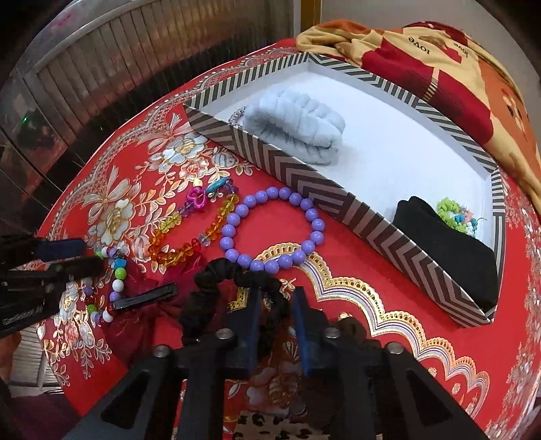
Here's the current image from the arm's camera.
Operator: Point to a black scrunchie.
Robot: (209, 278)
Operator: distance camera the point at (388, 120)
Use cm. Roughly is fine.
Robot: Approximately 20 cm.
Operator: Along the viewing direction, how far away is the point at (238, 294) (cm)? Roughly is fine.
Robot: Estimated at 13 cm.
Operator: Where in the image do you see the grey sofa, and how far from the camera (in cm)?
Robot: No grey sofa in view, so I can't say.
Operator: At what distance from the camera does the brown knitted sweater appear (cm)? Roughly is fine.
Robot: I can't see the brown knitted sweater here.
